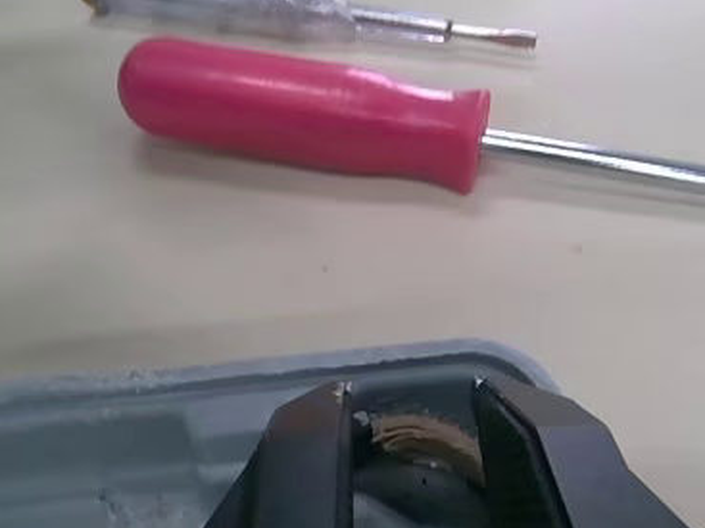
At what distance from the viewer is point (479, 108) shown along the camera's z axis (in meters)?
0.174

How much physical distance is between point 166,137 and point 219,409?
92 millimetres

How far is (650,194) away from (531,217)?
29 mm

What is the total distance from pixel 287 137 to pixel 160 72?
33mm

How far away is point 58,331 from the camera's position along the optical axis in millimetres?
159

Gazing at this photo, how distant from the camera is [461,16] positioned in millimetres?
225

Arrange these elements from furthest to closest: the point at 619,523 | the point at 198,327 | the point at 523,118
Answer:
1. the point at 523,118
2. the point at 198,327
3. the point at 619,523

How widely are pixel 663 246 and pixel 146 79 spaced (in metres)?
0.124

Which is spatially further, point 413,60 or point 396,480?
point 413,60

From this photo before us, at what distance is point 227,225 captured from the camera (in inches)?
7.05

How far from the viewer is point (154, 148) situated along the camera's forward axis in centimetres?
19.7

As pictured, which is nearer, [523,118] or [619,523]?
[619,523]

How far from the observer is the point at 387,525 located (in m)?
0.111

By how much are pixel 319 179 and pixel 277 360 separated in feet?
0.243

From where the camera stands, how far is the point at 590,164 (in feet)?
0.584

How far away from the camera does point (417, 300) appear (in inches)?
6.32

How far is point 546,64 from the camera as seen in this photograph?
0.209 m

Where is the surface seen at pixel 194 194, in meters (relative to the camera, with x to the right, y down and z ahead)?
(-0.039, -0.017, 0.186)

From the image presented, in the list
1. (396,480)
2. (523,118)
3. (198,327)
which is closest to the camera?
(396,480)

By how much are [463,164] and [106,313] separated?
0.086m

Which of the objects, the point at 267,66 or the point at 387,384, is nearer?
the point at 387,384

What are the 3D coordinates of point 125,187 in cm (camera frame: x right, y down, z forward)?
(-5.6, -1.9, 18.9)

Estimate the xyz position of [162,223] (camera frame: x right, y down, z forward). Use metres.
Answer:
(-0.045, -0.009, 0.180)
